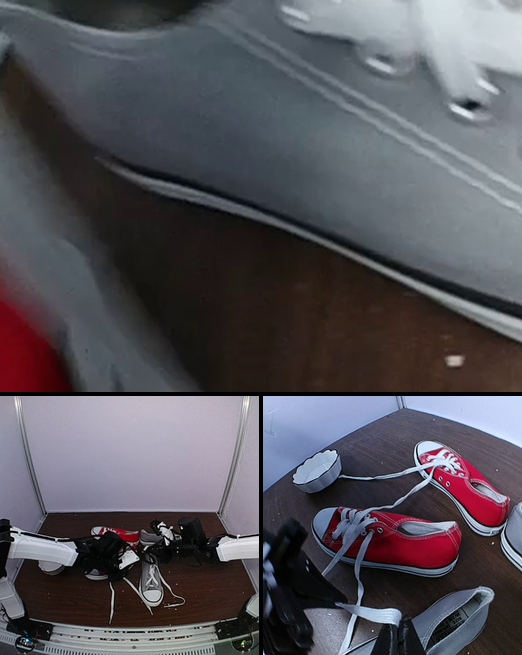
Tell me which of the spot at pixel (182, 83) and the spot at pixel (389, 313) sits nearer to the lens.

The spot at pixel (182, 83)

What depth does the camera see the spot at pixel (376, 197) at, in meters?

About 0.109 m

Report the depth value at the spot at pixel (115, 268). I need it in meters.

About 0.183 m

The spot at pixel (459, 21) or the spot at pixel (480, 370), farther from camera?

The spot at pixel (480, 370)

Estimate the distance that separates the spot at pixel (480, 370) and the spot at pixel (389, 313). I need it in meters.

About 0.028 m

